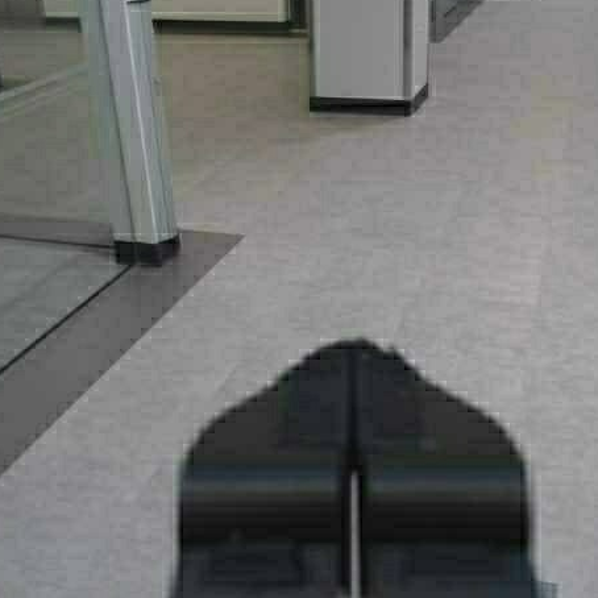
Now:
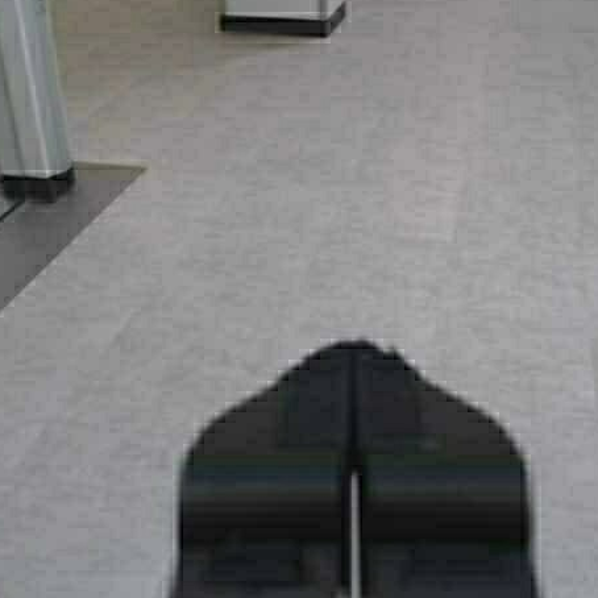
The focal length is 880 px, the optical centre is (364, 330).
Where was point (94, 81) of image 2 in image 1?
[194, 157]
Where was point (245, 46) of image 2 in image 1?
[334, 125]
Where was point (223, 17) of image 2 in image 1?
[311, 99]
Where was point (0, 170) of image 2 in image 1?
[114, 237]
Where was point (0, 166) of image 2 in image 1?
[114, 233]
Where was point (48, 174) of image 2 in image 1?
[156, 240]
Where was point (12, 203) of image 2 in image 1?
[123, 267]
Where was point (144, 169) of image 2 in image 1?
[242, 236]
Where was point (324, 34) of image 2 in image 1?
[408, 113]
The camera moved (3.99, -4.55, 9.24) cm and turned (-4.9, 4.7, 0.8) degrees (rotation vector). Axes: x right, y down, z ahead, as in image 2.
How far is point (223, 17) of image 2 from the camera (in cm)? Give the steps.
Same point in image 1: (311, 99)
Lens distortion: small
With the camera's turn undone = (311, 99) rotated by (4.9, -4.7, -0.8) degrees = (232, 15)
Disparity in x = 232 - 223 = 9 px, too small to triangulate
Depth ≈ 413.9 cm
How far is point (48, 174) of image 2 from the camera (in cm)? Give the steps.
Same point in image 1: (156, 240)
Lens distortion: small
With the camera's turn undone = (156, 240) rotated by (4.9, -4.7, -0.8) degrees = (73, 164)
Disparity in x = 73 - 48 = 25 px
Pixels from centre = 73 - 364 = -291 px
Depth = (focal length * move right - pixels from centre * move ahead) / disparity = (880 * 3.99 - (-291) * 9.24) / 25 = (3511.2 - (-2688.84)) / 25 = 6200.04 / 25 = 248.0 cm
